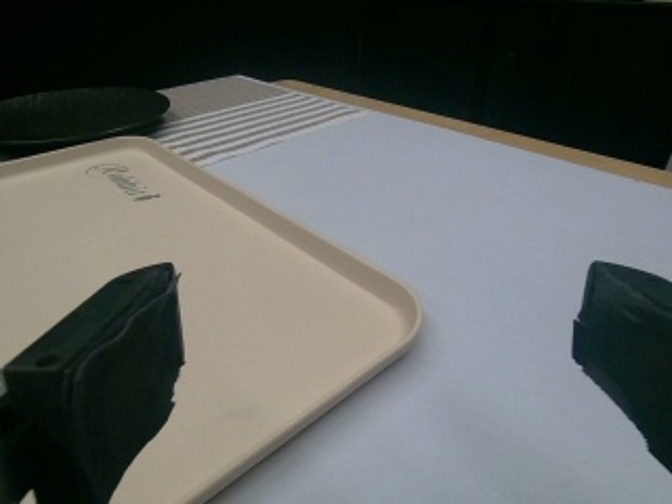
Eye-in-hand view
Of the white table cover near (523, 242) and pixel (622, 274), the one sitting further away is the white table cover near (523, 242).
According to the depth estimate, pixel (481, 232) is 32.3 cm from the camera.
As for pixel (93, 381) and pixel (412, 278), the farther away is pixel (412, 278).
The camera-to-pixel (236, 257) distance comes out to 29.0 cm.
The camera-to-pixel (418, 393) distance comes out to 20.3 cm.
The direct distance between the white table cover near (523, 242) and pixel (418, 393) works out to 15.8 cm.
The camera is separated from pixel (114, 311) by 7.1 cm.
